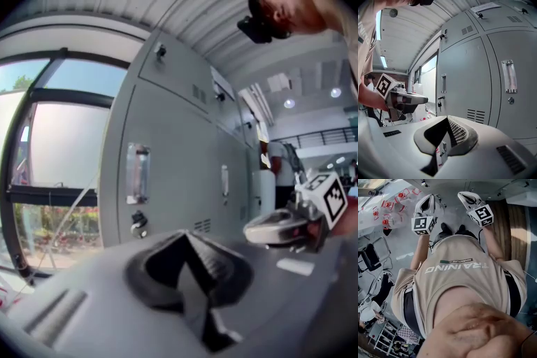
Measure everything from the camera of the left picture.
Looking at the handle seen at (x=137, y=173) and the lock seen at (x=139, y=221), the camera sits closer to the lock.
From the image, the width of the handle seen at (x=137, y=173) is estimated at 4.0 cm.
